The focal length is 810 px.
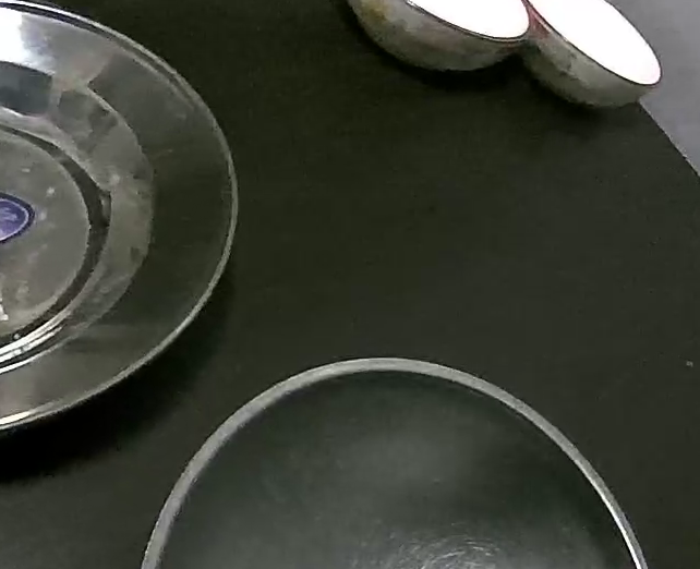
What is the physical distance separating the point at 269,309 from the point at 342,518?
8.3 cm

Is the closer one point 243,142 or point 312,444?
point 312,444

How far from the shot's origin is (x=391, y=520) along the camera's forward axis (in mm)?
179

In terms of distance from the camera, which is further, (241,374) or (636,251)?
(636,251)

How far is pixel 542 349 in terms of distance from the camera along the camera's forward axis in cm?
28.4

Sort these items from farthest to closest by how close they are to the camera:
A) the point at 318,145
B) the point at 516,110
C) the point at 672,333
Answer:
the point at 516,110 → the point at 672,333 → the point at 318,145

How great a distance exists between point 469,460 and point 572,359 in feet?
0.384

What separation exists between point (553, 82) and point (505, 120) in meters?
0.044

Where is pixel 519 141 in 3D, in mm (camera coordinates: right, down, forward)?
(77, -66, 356)

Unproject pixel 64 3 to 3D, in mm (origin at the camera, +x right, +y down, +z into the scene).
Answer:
(-103, -114, 290)

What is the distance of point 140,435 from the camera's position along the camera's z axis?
0.199 metres

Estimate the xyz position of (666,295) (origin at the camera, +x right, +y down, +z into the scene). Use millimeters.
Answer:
(141, -1, 342)

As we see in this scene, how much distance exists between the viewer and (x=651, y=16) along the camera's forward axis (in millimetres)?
425

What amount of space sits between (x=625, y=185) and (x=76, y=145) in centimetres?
25.9

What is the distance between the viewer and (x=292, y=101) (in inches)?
11.96

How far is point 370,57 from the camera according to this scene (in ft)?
1.130

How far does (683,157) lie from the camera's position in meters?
0.431

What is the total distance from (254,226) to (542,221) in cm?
12.9

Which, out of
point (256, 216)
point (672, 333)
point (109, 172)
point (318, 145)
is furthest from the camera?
point (672, 333)

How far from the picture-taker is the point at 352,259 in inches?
10.53

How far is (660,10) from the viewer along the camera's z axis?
42.0 cm

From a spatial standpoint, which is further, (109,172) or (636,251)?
(636,251)

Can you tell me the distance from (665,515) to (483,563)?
0.119 meters
